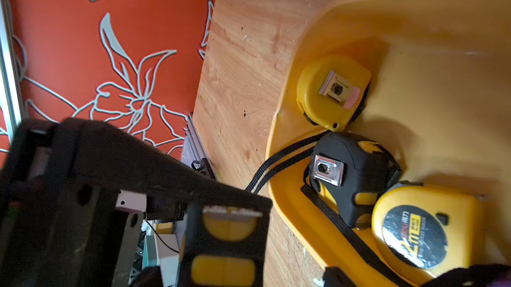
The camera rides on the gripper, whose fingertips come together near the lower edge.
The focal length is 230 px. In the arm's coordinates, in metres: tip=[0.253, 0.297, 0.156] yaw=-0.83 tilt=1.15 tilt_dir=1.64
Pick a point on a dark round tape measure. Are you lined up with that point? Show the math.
Dark round tape measure: pixel (414, 234)
Spot straight below the gripper: (247, 281)
Offset right in the image ≈ 0.011 m
Offset up in the image ≈ 0.010 m
Image right, in the arm's axes = (cos(yaw), sin(yaw)) = (cos(-0.83), sin(-0.83)) = (0.675, -0.738)
Image up, in the arm's axes = (-sin(yaw), cos(yaw)) = (0.738, 0.675)
Move = offset right × image right + offset up × image up = 0.011 × (0.675, -0.738) + 0.010 × (0.738, 0.675) = (0.015, -0.001) m
Target = tip + move = (0.253, 0.297) + (0.015, -0.001) = (0.268, 0.296) m
Distance to move = √(0.015² + (-0.001)²) = 0.015 m
Lined up (within 0.02 m)? 0.015 < 0.02, so yes
